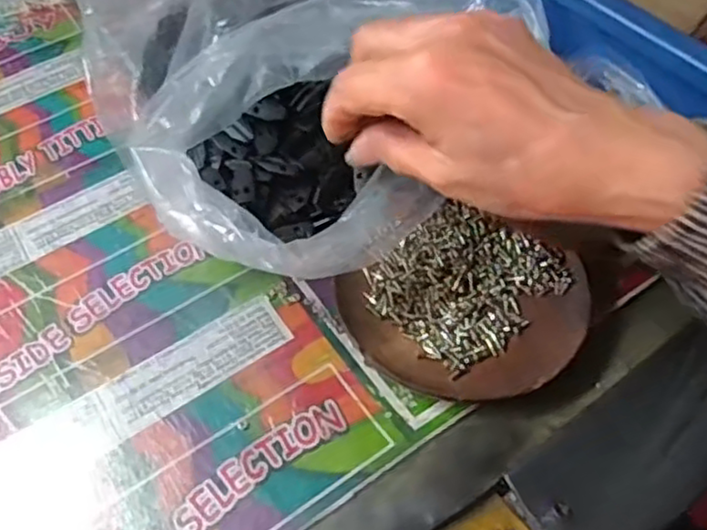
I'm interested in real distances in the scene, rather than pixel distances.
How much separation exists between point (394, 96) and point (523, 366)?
13.5cm

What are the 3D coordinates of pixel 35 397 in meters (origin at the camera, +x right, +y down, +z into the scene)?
(-0.144, 0.060, 0.311)

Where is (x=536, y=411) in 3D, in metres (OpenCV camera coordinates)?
(0.080, 0.064, 0.313)

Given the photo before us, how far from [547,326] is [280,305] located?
0.125 metres

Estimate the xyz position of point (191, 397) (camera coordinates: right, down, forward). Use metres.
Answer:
(-0.073, 0.059, 0.311)

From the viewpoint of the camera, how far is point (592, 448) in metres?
0.308

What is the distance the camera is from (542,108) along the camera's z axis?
0.240 m

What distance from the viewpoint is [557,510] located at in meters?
0.279

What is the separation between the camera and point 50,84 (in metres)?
0.423

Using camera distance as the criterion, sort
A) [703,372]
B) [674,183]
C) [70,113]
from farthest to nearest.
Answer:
[70,113] → [703,372] → [674,183]

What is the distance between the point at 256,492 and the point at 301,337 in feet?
0.240

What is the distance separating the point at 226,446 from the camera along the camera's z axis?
29.9 cm

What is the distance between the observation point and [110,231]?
362 mm

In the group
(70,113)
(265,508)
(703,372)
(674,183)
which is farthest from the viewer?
(70,113)

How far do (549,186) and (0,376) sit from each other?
0.255 meters

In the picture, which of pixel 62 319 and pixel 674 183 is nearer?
pixel 674 183

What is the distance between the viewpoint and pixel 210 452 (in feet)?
0.975

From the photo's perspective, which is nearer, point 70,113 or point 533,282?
point 533,282

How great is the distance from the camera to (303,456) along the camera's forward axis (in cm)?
29.8

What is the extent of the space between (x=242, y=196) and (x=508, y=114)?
159 millimetres

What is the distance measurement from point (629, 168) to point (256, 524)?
196mm

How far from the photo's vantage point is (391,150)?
283mm

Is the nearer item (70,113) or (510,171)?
(510,171)
